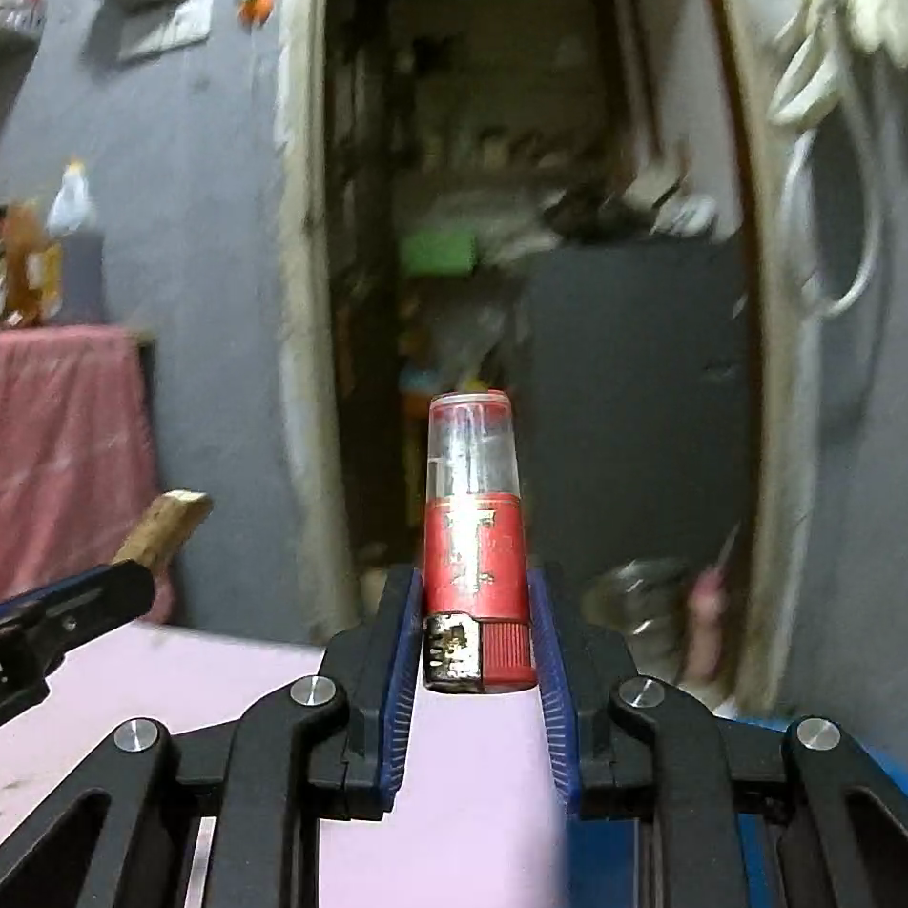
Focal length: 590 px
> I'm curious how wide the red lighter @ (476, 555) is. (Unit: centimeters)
2.4 centimeters.
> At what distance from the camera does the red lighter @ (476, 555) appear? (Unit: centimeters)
12.6 centimeters.
